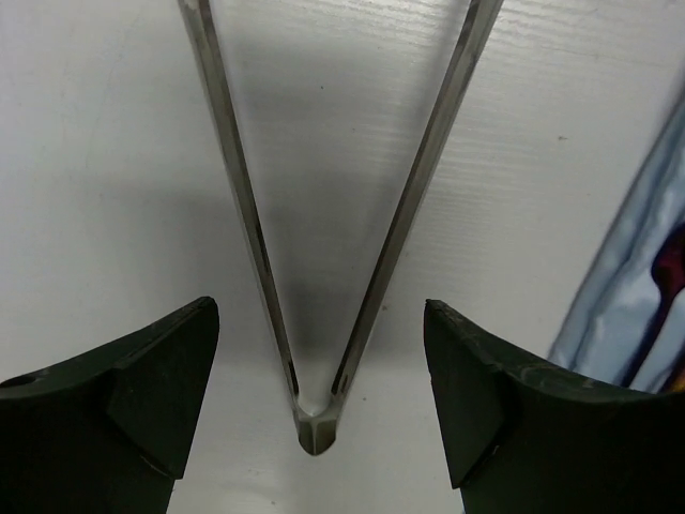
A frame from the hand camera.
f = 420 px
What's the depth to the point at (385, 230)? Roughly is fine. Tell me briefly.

The depth of the point at (385, 230) is 18 cm.

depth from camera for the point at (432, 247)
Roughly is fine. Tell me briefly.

The estimated depth of the point at (432, 247) from the camera is 18 cm.

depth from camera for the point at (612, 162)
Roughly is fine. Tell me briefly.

The point at (612, 162) is at a depth of 16 cm.

